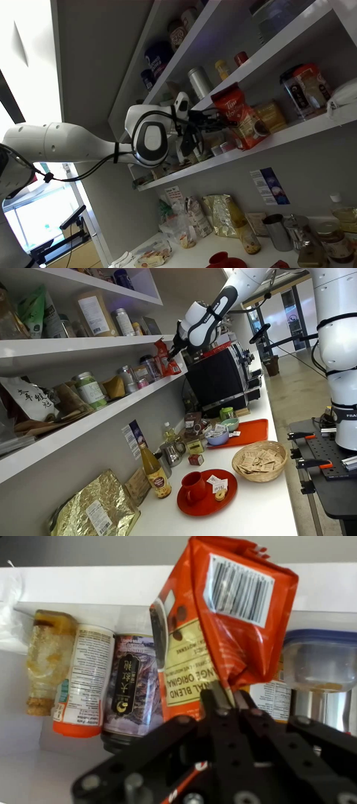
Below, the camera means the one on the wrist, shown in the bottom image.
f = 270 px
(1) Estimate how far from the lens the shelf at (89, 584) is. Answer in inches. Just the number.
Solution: 10.7
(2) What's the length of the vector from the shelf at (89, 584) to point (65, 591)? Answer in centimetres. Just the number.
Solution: 2.9
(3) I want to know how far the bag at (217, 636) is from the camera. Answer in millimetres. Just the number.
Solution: 150
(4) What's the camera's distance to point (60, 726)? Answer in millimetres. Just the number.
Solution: 331
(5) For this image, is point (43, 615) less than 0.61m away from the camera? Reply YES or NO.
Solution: YES.
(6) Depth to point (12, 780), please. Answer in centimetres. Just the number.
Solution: 32.3
